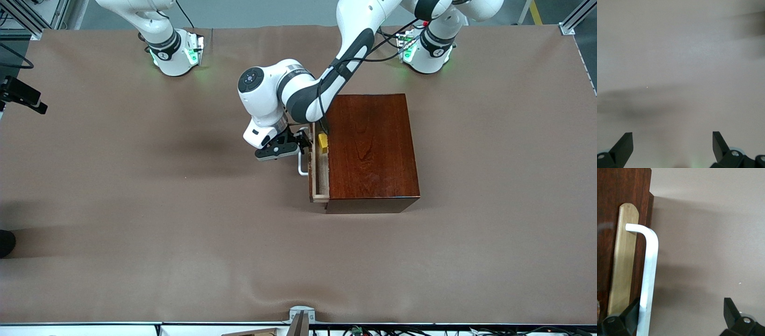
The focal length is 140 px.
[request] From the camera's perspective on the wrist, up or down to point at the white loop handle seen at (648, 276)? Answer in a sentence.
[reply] Camera frame says up.
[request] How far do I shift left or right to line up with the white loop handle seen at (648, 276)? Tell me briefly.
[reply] Best guess: 1.2 inches to the left.
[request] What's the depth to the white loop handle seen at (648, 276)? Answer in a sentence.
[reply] That's 5.1 inches.
